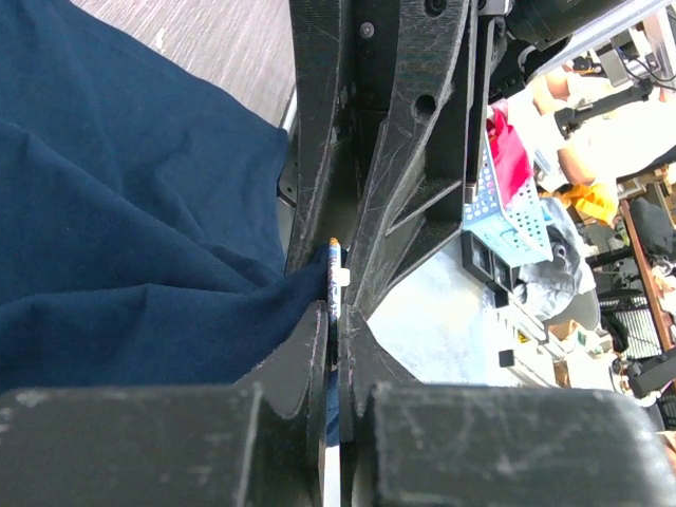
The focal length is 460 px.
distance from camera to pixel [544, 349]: 0.91 metres
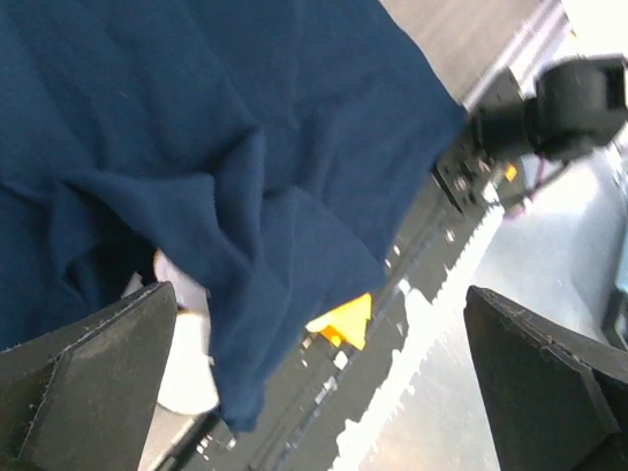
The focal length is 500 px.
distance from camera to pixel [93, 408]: 0.10 metres
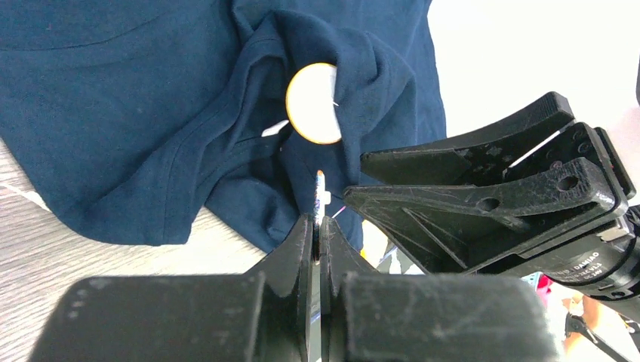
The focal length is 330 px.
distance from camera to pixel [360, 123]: 0.19 metres
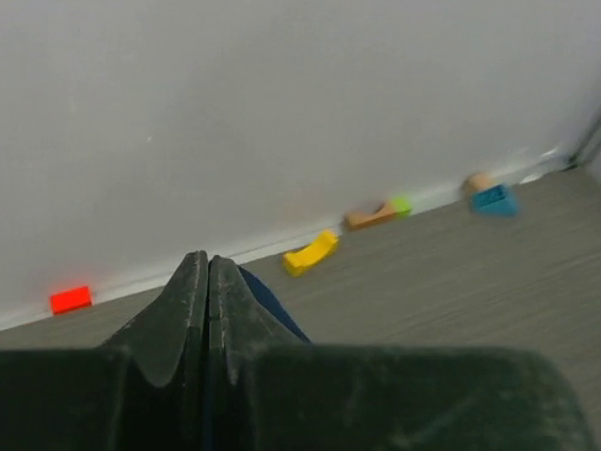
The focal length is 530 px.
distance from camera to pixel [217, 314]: 0.10 metres
